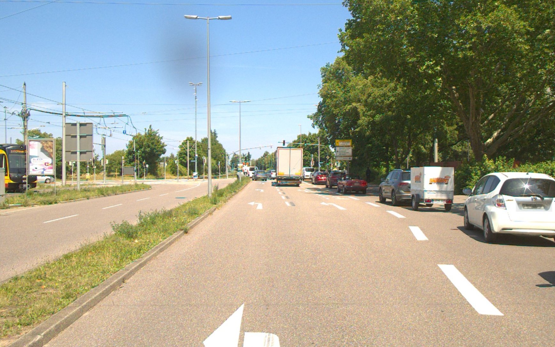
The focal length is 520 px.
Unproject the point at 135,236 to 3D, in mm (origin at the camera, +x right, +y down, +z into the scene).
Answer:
(-3083, 1300, 11238)

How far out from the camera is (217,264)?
8.50 m

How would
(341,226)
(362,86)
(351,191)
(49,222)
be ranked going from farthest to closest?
(362,86)
(351,191)
(49,222)
(341,226)

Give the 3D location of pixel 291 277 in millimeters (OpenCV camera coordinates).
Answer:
(205, 1420, 7417)

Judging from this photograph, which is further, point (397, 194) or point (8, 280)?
point (397, 194)

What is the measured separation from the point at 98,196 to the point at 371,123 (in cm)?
3052

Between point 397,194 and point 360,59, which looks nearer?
point 397,194

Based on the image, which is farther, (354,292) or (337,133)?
(337,133)

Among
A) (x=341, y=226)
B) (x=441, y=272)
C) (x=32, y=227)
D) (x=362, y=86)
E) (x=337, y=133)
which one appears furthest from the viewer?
(x=337, y=133)

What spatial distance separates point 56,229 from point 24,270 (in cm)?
689

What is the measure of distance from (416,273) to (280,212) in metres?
11.4

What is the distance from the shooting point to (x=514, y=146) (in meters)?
39.7

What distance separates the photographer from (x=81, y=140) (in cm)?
3385

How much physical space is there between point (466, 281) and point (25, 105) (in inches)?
2368

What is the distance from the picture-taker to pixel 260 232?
509 inches

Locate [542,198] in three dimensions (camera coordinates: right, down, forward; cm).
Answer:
(551, 50, 1069)

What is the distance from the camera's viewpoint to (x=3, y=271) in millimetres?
8163

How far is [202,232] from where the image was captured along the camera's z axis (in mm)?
12836

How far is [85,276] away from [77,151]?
28.7 m

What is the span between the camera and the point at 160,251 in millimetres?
9472

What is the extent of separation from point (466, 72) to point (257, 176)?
43537 mm

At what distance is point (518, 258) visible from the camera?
30.5ft

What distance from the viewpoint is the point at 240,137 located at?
57267mm
